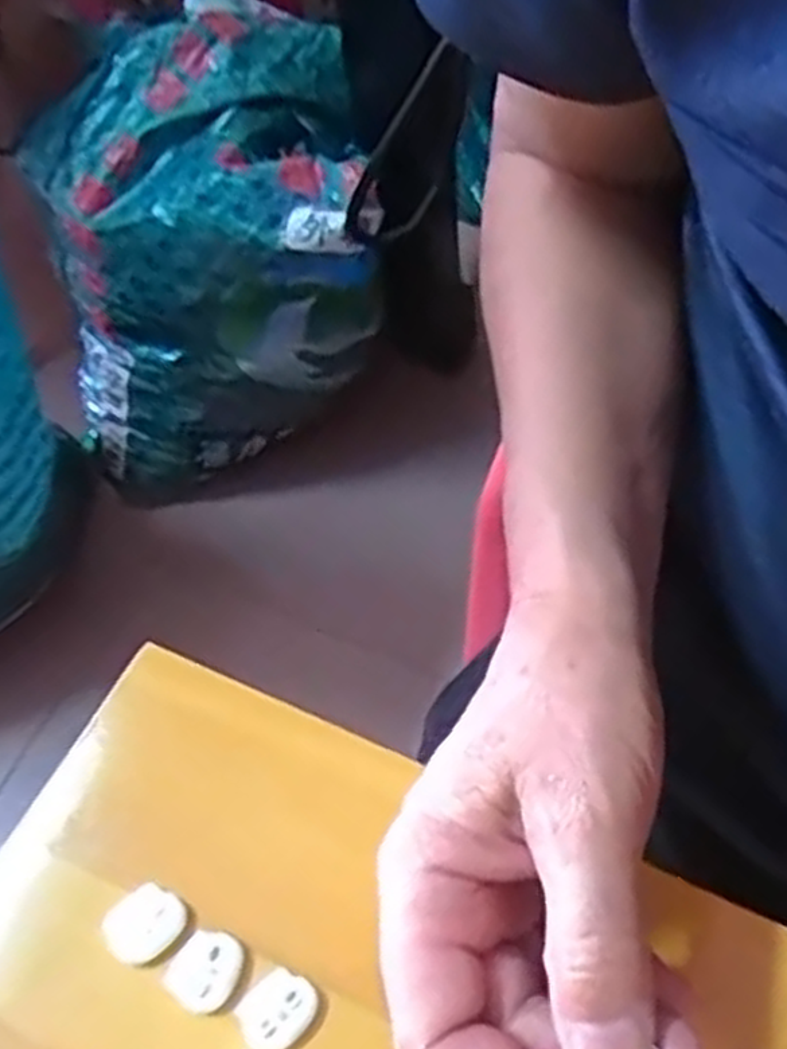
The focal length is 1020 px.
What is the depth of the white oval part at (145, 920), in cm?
30.8
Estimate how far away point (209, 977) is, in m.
0.300
